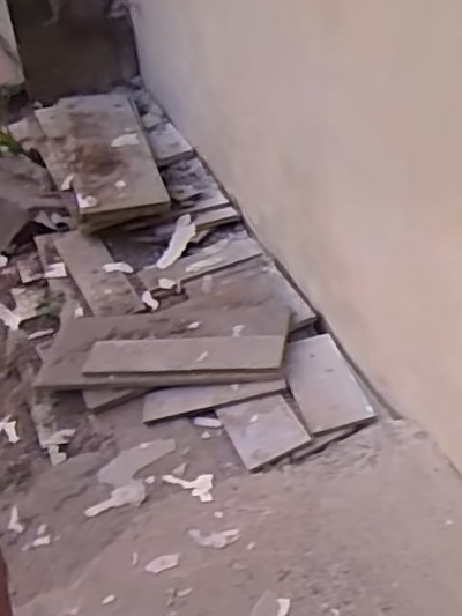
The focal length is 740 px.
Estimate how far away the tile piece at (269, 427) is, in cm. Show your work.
Endpoints: (232, 443), (294, 411)
Actual size ≈ 9.0 cm
Apparent size = √((294 − 232)² + (443 − 411)²) = 70 px
Depth = focal length × actual size / apparent size = 740 × 9.0 / 70 = 95.1 cm
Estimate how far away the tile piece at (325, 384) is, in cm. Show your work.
Endpoints: (304, 338), (345, 427)
Actual size ≈ 13.2 cm
Apparent size = √((345 − 304)² + (427 − 338)²) = 98 px
Depth = focal length × actual size / apparent size = 740 × 13.2 / 98 = 99.7 cm
